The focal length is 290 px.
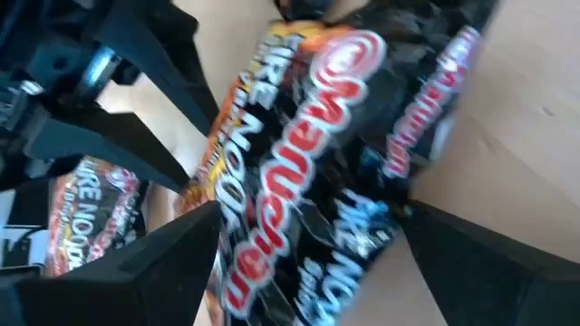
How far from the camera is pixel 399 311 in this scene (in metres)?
0.104

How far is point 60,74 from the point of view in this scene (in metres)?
0.149

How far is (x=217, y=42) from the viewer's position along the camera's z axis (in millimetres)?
214

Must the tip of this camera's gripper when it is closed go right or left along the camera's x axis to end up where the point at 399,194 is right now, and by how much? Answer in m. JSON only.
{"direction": "right", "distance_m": 0.022}

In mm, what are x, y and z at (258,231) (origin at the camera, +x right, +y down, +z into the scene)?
(-10, 23, 96)

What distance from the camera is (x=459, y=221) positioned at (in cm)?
8.2

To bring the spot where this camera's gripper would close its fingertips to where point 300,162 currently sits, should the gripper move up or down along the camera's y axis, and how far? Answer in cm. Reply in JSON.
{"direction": "up", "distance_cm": 1.9}

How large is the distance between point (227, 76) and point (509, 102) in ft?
0.519

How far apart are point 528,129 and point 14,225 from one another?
477 mm

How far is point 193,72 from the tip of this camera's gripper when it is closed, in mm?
108

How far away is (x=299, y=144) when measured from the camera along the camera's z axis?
3.64 inches

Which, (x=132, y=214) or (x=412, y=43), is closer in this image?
(x=412, y=43)

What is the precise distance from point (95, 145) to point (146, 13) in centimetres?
7.3

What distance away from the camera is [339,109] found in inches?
3.43

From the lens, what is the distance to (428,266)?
3.57 inches

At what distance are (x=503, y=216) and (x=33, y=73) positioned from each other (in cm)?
20.8

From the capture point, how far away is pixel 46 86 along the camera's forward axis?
5.85 inches

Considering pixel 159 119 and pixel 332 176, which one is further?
pixel 159 119

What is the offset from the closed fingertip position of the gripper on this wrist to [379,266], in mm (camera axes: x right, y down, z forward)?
(24, 21, 2)

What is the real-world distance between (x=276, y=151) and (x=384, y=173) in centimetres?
3.5

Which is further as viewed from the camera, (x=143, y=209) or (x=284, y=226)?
(x=143, y=209)

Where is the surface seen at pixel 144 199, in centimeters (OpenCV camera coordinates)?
(-10.8, 2.8, 22.0)

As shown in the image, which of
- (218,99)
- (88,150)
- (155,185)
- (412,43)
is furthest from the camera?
(155,185)

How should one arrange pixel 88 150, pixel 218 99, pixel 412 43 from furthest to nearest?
pixel 218 99, pixel 88 150, pixel 412 43

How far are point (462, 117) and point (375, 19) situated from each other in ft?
0.154

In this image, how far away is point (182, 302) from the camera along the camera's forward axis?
61 millimetres

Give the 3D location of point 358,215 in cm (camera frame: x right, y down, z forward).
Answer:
(2.0, 1.5, 8.4)
